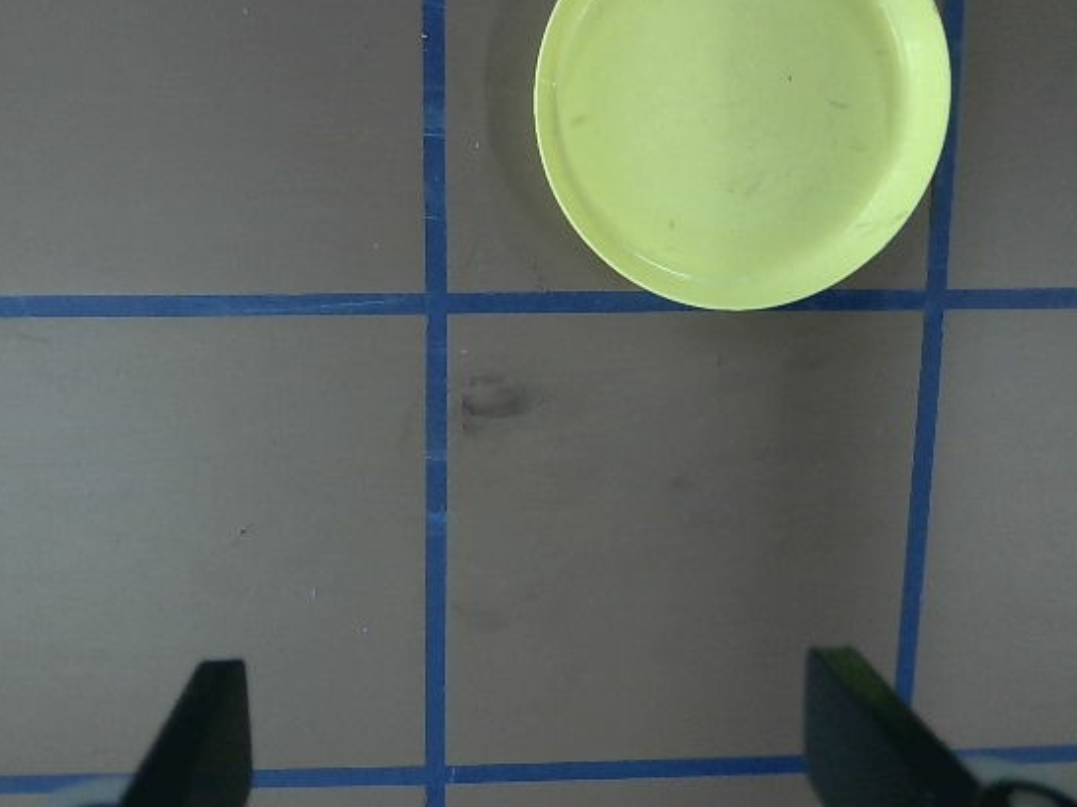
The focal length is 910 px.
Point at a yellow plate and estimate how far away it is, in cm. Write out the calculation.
Pixel: (743, 79)
Opposite edges: (536, 93), (948, 93)
Apparent span = 948 - 536 = 412 px
Real span ≈ 18.3 cm
Distance from the camera = focal length * real span / apparent span = 910 * 18.3 / 412 = 40.4 cm
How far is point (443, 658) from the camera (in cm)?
45.0
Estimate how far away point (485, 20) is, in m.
0.41
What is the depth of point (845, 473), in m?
0.44
